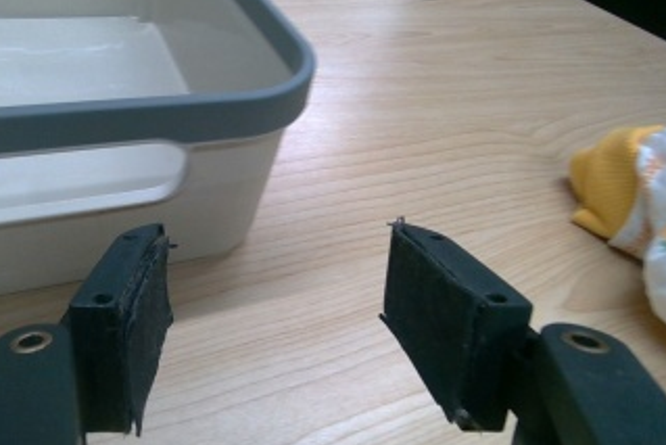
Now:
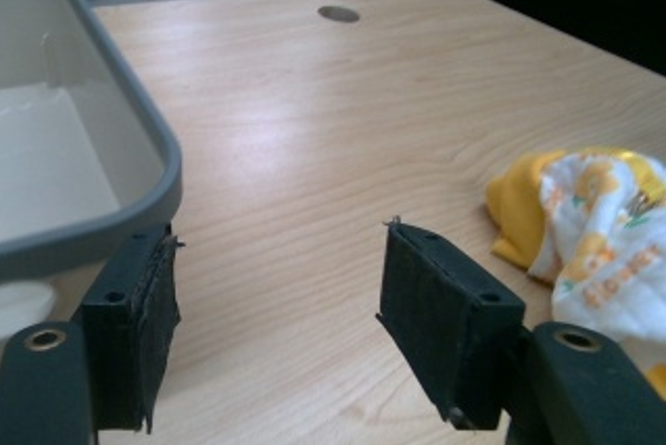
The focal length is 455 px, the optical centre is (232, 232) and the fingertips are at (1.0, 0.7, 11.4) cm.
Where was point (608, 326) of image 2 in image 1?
out of view
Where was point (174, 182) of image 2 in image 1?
[304, 82]
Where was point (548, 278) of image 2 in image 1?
[632, 248]
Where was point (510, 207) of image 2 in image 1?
[598, 177]
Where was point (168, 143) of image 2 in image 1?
[301, 48]
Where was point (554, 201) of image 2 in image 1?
[652, 170]
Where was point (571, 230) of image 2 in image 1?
out of view
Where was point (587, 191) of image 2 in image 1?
out of view
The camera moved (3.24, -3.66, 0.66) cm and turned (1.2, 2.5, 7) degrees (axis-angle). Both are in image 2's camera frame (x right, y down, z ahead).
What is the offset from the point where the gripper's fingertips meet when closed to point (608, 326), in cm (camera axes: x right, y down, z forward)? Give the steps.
Match in image 1: out of view, so can't triangulate
Estimated depth ≈ 18.2 cm
Right of the camera ≈ 15.2 cm
Down from the camera ≈ 3.8 cm
Offset = (right, down, depth) - fingertips = (15.2, 3.8, 18.2) - (1.0, 0.7, 11.4) = (14.2, 3.1, 6.8) cm
Between the fingers? no
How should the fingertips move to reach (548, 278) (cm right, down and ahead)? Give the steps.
Match in image 1: (632, 248)
Lens distortion: small
Without the rotation = (632, 248) rotated by (-1.2, -2.5, -7) degrees = (598, 211)
Disparity in y = 211 - 278 = -67 px
Pixels from centre = 211 - 232 = -21 px
Depth = (focal length · move down - pixels from centre · move ahead) / disparity = (455 · (-3.66) - (-21) · 0.66) / (-67) = (-1665.3 - (-13.86)) / (-67) = -1651.44 / (-67) = 24.6 cm
Right of the camera ≈ 17.3 cm
Down from the camera ≈ 2.6 cm
Offset = (right, down, depth) - fingertips = (17.3, 2.6, 24.6) - (1.0, 0.7, 11.4) = (16.3, 1.9, 13.2) cm
Between the fingers? no
